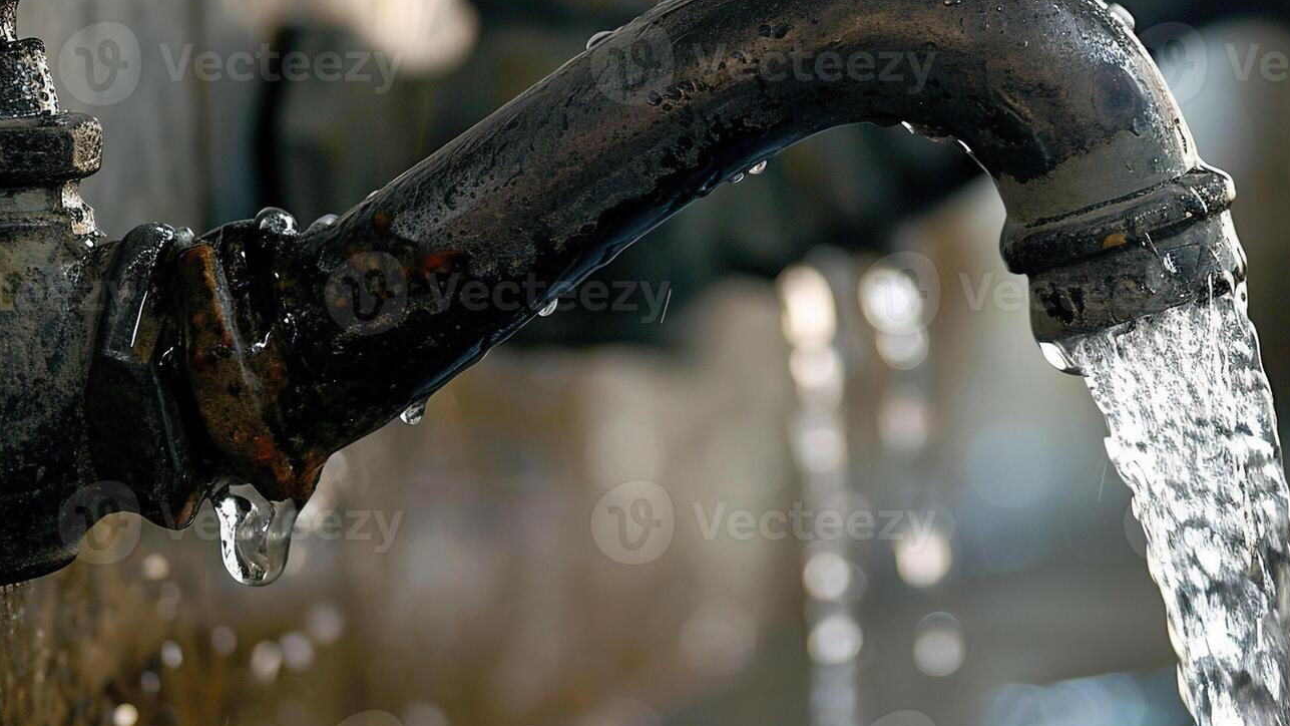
(1) Does the rusty metal pipe seen at x=695, y=137 measure wider than 10 millimetres across? Reply YES or NO.
Solution: YES
(2) Can you tell how far the rusty metal pipe seen at x=695, y=137 is from the camera (millimeters)?
Solution: 345
